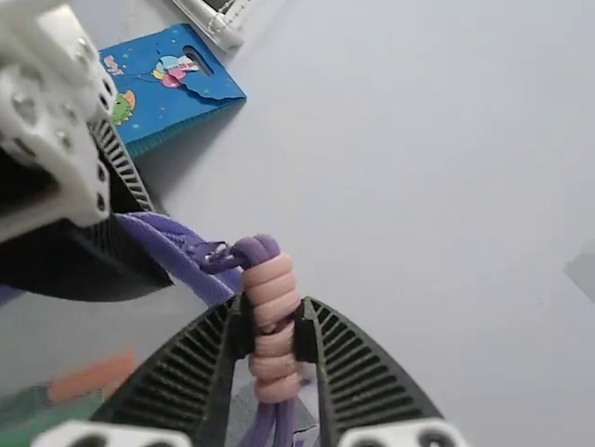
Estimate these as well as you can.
Query: How far away from the viewer does the spot at 403,238 sit, in metres?
Result: 0.504
Query: How far away from the viewer does the spot at 85,369 sit, in metres?
Result: 0.364
Query: How far away from the viewer does the spot at 255,244 sit, in metres?
Result: 0.116
Query: How far away from the viewer does the spot at 245,41 sit, in metres?
Result: 0.622
